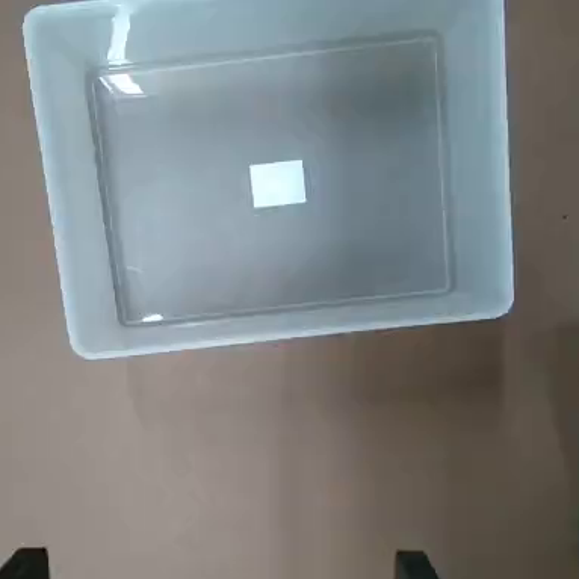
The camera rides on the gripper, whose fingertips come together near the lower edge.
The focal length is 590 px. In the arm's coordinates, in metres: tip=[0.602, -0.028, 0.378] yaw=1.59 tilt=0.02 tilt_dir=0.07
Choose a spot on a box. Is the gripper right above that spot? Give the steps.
Box: at (269, 179)
Spot straight below the gripper: (254, 364)
Error right in the image ≈ 0.015 m
Error up in the image ≈ 0.163 m
Image right, in the arm's axes = (cos(yaw), sin(yaw)) = (cos(1.59), sin(1.59)) = (-0.019, 1.000)
Image up, in the arm's axes = (-sin(yaw), cos(yaw)) = (-1.000, -0.019)
Move = error right · image right + error up · image up = 0.015 · (-0.019, 1.000) + 0.163 · (-1.000, -0.019) = (-0.163, 0.012) m
Target = tip + move = (0.602, -0.028) + (-0.163, 0.012) = (0.439, -0.016) m
Length of the move = √((-0.163)² + 0.012²) = 0.163 m
Lined up (within 0.02 m)? 0.163 ≥ 0.02, so no
